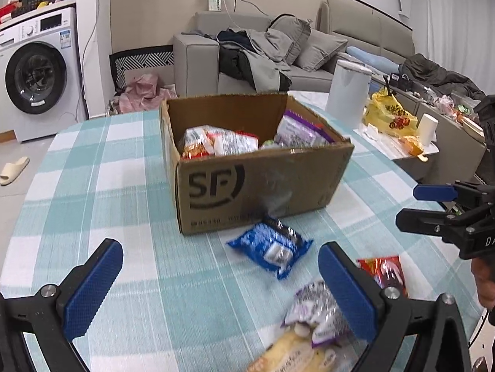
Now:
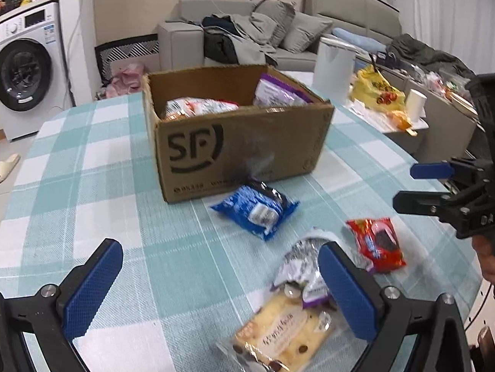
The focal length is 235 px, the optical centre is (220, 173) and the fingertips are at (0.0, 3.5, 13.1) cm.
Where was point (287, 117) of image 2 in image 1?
[308, 157]
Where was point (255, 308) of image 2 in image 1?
[266, 345]
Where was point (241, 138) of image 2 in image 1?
[261, 177]
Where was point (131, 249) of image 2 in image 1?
[146, 280]
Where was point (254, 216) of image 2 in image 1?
[270, 255]
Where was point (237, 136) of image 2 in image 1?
[258, 175]
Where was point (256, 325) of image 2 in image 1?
[266, 360]
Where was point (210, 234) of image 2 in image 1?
[225, 270]
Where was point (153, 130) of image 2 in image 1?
[173, 164]
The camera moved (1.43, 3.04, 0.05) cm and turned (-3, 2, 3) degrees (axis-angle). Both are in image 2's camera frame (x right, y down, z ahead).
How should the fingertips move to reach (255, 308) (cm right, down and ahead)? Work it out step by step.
In image 1: (266, 345)
Lens distortion: too large to triangulate
Estimated depth ≈ 20.7 cm
Right of the camera ≈ 3.5 cm
Down from the camera ≈ 13.6 cm
From the fingertips = (right, down, depth) − fingertips = (3.5, 13.6, 20.7) − (0.0, 3.5, 13.1) = (3.5, 10.1, 7.6) cm
Would closing now pinch that exact spot? no
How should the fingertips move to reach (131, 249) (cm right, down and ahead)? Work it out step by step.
In image 1: (146, 280)
Lens distortion: too large to triangulate
Estimated depth ≈ 25.5 cm
Right of the camera ≈ -10.6 cm
Down from the camera ≈ 9.0 cm
From the fingertips = (right, down, depth) − fingertips = (-10.6, 9.0, 25.5) − (0.0, 3.5, 13.1) = (-10.6, 5.5, 12.4) cm
Would closing now pinch that exact spot? no
